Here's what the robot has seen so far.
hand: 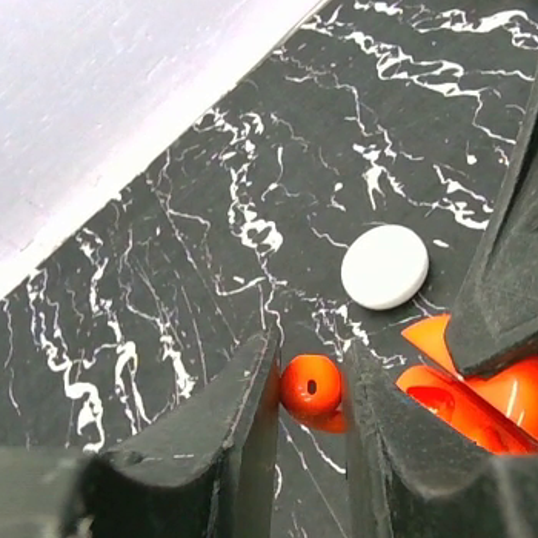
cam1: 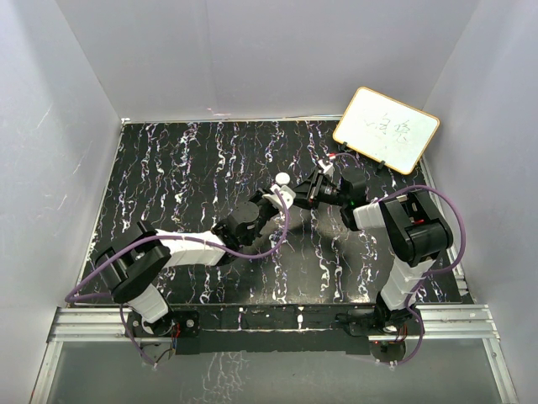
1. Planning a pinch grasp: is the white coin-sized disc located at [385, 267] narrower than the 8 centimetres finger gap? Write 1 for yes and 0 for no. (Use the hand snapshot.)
1
